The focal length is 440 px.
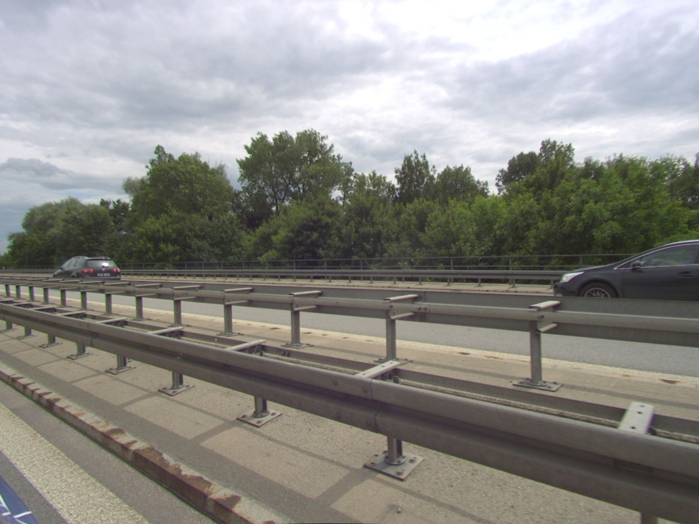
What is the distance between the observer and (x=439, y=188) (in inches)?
2047

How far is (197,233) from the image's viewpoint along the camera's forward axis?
55913 mm

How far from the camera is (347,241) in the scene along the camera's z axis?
3299 centimetres

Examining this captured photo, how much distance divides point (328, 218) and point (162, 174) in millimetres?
38163

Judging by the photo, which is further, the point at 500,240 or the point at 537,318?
the point at 500,240

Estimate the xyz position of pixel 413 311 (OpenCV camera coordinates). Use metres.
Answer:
(0.65, 0.50, 4.46)

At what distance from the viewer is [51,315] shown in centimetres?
900

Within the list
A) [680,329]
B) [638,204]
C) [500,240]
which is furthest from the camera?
[500,240]

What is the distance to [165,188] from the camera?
203 ft

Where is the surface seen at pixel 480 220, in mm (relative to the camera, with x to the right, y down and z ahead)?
(9419, -2941, 31843)

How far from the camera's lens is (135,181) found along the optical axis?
2884 inches

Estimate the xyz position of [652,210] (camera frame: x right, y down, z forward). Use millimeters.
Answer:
(16156, -2681, 23940)

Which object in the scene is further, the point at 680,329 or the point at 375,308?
the point at 375,308

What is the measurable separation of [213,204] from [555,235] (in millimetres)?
49712

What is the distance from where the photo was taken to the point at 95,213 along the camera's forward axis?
239ft

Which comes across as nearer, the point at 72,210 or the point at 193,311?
the point at 193,311

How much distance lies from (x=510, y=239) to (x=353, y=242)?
1096 centimetres

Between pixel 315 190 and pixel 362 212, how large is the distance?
3615cm

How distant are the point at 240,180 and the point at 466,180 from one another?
128 ft

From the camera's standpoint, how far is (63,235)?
70770mm

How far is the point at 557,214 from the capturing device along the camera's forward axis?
2717 centimetres

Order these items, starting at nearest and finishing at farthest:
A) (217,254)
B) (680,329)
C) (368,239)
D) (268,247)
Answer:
(680,329) < (368,239) < (268,247) < (217,254)

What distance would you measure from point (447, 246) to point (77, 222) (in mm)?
68061
